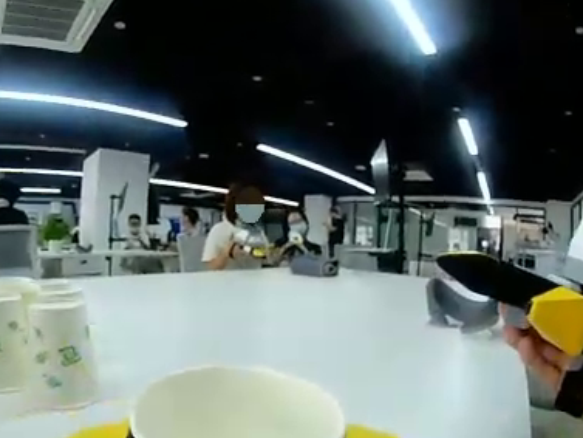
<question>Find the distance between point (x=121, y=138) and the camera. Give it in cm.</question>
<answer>457.0</answer>
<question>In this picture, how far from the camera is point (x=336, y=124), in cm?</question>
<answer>452.0</answer>
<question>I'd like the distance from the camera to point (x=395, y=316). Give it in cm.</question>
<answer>66.3</answer>
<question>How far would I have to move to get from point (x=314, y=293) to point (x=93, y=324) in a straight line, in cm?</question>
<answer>63.5</answer>
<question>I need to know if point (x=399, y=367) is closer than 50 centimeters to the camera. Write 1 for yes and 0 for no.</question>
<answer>1</answer>
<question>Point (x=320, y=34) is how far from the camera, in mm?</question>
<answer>2677</answer>
